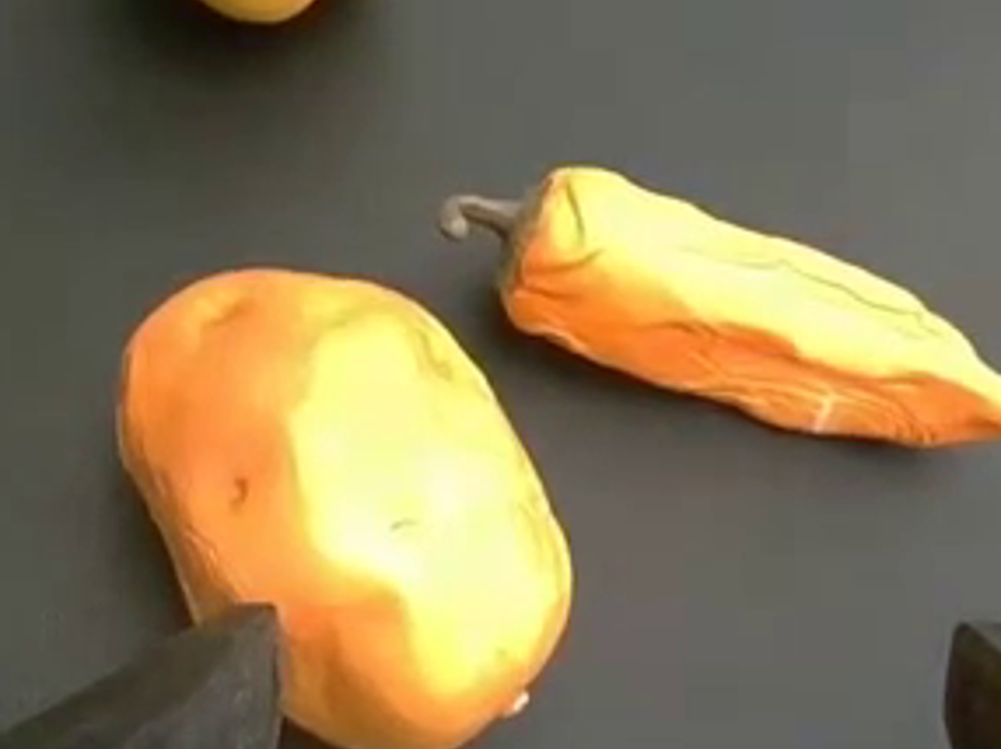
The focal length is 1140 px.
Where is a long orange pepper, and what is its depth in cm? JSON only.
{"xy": [754, 299], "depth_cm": 24.1}
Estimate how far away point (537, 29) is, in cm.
30.0
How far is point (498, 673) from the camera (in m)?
0.173
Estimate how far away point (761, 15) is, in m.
0.326
